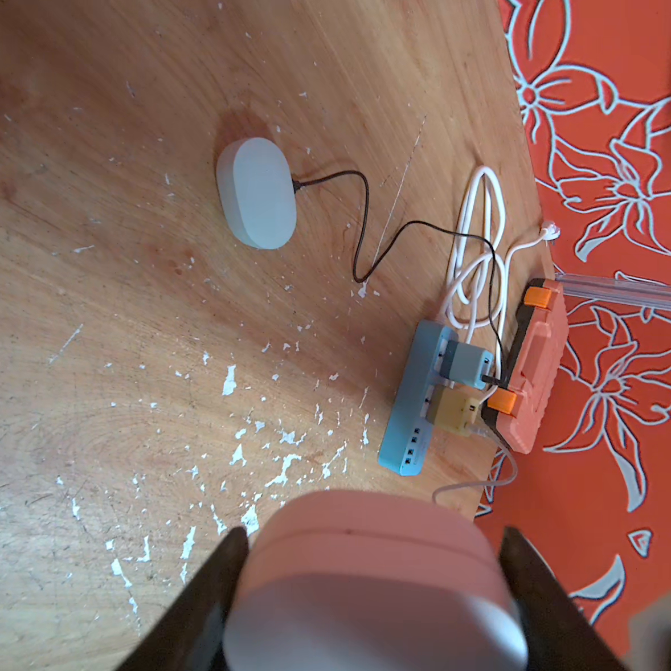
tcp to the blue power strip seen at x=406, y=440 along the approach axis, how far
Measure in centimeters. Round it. Approximately 25 cm.
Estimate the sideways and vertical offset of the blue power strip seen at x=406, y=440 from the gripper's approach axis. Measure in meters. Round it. 0.04 m to the right / 0.19 m down.
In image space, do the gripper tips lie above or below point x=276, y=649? Above.
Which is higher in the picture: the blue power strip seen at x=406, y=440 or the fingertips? The blue power strip seen at x=406, y=440.
